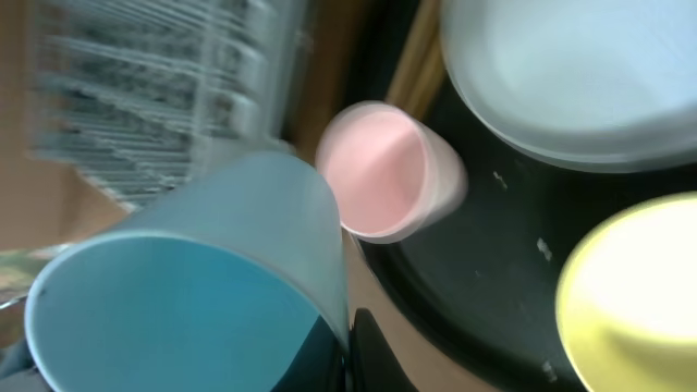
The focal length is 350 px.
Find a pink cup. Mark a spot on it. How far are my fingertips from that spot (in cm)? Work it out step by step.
Where the fingertips would meet: pixel (344, 325), depth ~ 9.5 cm
Pink cup: pixel (390, 168), depth ~ 22.3 cm
Ahead = object depth - fingertip depth = 22.3 - 9.5 = 12.8 cm
Right of the fingertips ~ 2.8 cm
Down from the fingertips ~ -5.2 cm
Straight-line distance = sqrt(ahead**2 + right**2 + down**2) = sqrt(12.8**2 + 2.8**2 + (-5.2)**2) = 14.1 cm
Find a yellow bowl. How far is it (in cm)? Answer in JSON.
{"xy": [627, 282], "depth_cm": 20.1}
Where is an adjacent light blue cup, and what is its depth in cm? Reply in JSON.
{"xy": [175, 306], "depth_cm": 11.6}
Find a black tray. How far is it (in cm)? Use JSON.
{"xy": [468, 276], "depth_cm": 25.7}
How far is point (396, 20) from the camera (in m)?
0.281
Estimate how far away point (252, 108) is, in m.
0.312
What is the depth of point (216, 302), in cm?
12.6
